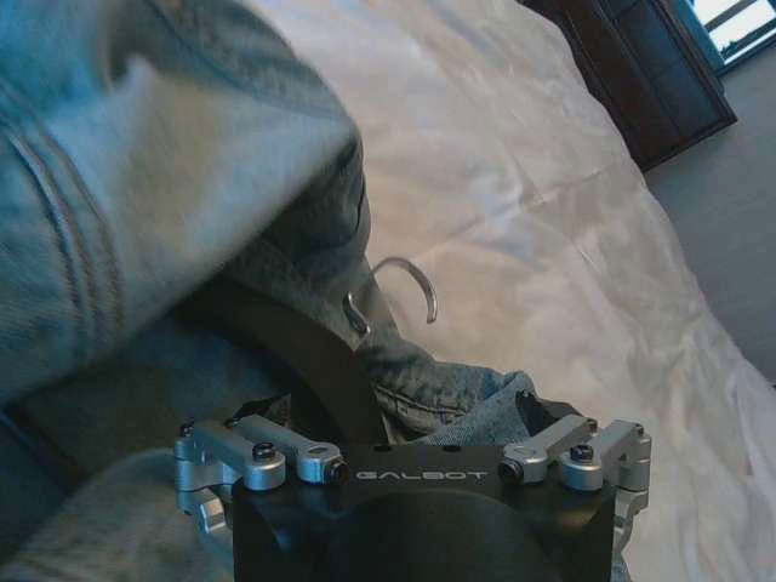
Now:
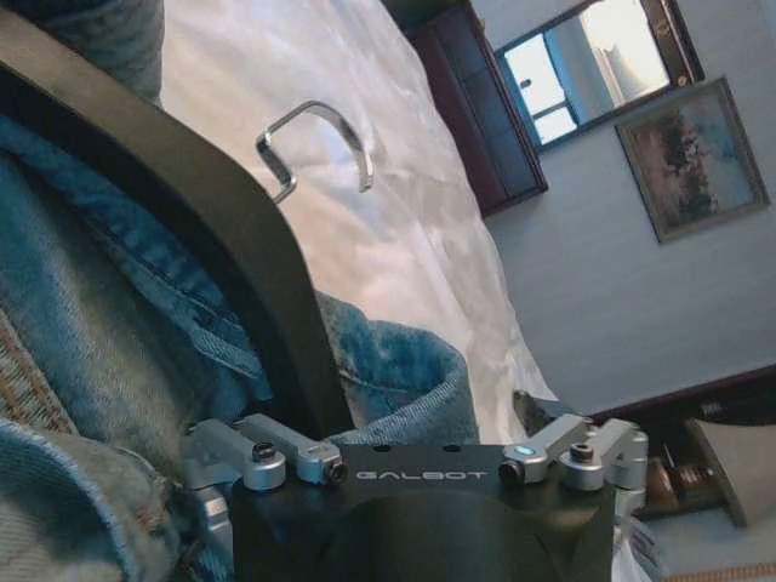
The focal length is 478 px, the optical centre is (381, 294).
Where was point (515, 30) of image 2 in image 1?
out of view
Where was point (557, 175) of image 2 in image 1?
[746, 99]
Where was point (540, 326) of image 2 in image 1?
[737, 278]
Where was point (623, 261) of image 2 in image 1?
out of view
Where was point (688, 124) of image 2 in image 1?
out of view
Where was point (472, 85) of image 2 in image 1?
[626, 20]
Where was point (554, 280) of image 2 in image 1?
[753, 223]
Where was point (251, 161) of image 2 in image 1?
[430, 251]
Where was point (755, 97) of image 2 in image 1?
out of view
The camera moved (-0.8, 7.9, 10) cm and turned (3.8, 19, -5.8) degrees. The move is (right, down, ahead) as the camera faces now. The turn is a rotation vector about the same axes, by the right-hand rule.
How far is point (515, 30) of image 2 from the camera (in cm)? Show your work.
Same point in image 1: out of view, so can't triangulate
Estimated depth ≈ 389.4 cm
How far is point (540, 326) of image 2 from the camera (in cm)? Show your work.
Same point in image 1: (737, 278)
Lens distortion: small
Corrected for the turn = (737, 278) rotated by (-3.8, -19, 5.8) degrees = (532, 333)
Parallax in x = 532 - 540 = -8 px, too small to triangulate
Estimated depth ≈ 458.2 cm
